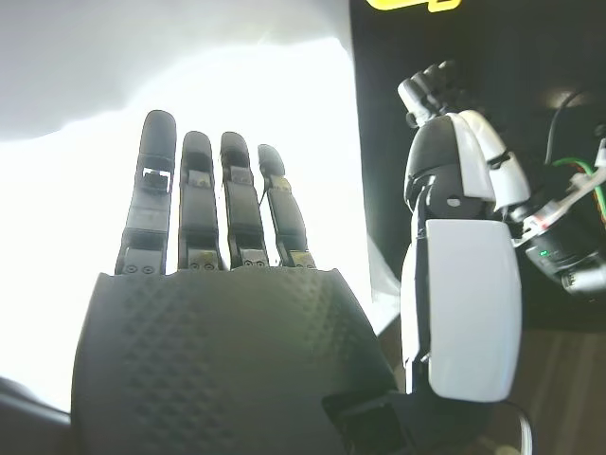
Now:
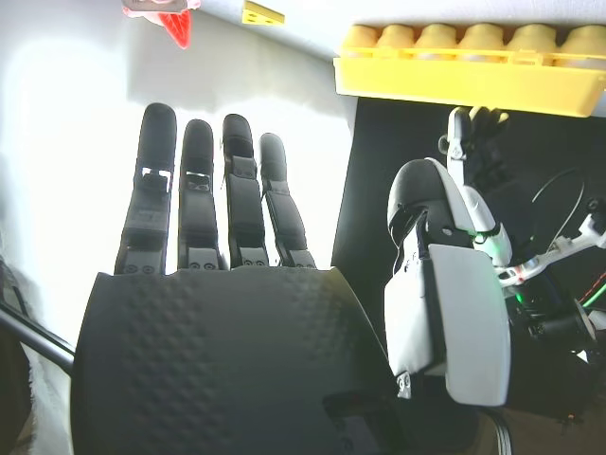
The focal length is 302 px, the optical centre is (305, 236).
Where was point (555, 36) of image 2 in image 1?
out of view
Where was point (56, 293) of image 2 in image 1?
[55, 382]
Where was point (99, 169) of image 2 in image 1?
[31, 250]
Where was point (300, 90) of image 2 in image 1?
[259, 35]
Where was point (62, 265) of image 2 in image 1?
[47, 357]
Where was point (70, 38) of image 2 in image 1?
out of view
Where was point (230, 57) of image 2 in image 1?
[133, 33]
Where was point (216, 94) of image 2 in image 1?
[135, 96]
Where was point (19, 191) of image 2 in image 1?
out of view
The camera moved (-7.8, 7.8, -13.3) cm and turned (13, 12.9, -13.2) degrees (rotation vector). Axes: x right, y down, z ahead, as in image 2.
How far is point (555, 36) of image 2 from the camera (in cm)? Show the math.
In image 1: out of view, so can't triangulate
Depth ~ 26.4 cm
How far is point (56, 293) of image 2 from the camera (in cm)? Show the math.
In image 1: (55, 382)
Lens distortion: too large to triangulate
Depth ~ 33.9 cm
